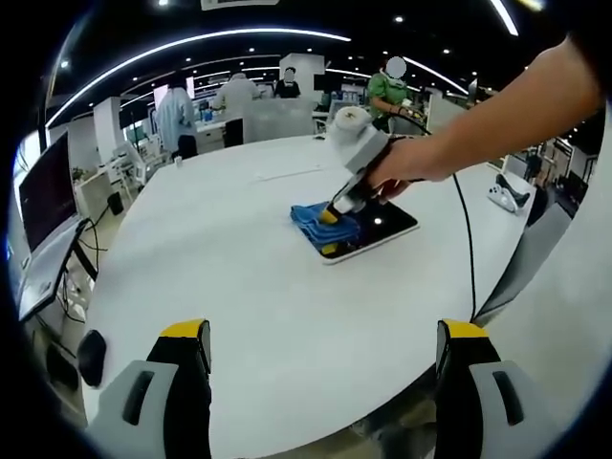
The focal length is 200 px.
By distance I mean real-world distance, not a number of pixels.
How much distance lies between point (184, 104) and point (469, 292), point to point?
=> Approximately 2625 mm.
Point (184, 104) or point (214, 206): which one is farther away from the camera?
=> Point (184, 104).
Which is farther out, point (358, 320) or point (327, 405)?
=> Point (358, 320).
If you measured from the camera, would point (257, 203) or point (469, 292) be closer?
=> Point (469, 292).
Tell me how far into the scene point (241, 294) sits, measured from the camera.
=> Approximately 263 mm.
